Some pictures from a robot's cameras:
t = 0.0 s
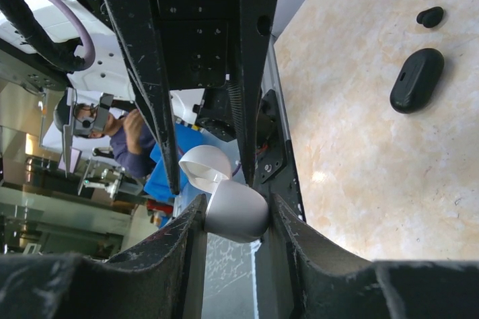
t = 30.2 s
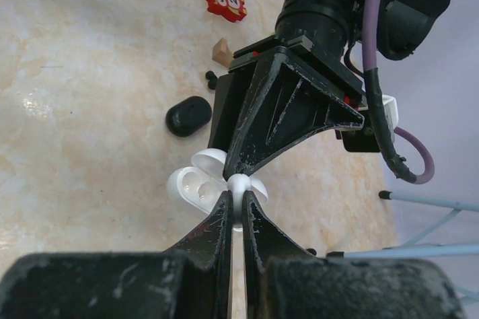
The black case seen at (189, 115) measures 4 centimeters across.
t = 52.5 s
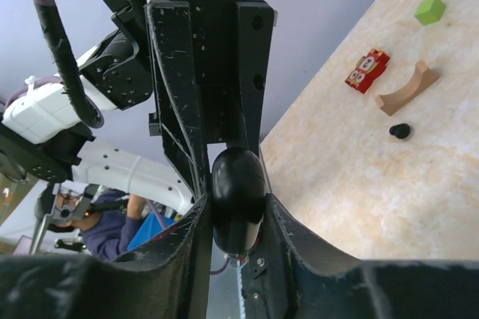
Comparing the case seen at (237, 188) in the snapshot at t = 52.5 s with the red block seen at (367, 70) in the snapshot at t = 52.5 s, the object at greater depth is the red block.
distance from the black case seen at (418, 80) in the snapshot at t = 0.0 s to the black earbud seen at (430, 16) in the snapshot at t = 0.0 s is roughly 8 centimeters
